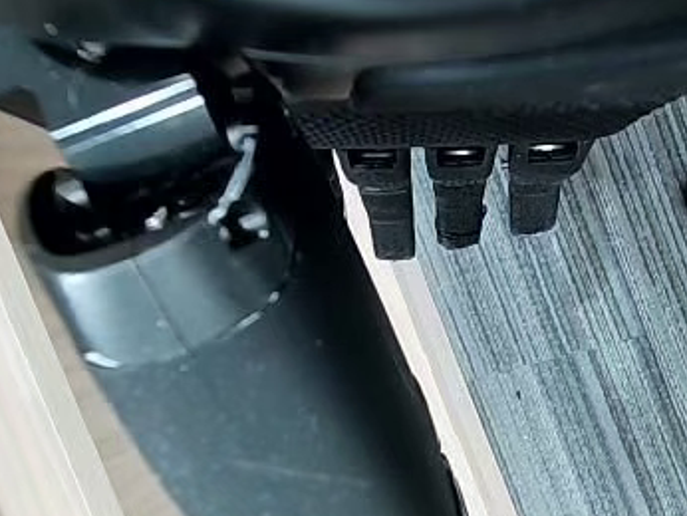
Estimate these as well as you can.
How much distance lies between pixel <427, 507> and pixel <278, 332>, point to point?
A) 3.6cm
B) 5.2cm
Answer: A
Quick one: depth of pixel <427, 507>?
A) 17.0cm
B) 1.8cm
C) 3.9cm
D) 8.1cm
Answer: D
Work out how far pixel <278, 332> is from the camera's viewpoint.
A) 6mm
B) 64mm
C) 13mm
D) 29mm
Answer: B
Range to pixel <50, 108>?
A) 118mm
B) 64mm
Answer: B
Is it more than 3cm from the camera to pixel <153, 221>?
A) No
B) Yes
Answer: B
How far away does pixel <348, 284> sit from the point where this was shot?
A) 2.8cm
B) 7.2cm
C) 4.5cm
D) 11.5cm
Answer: B
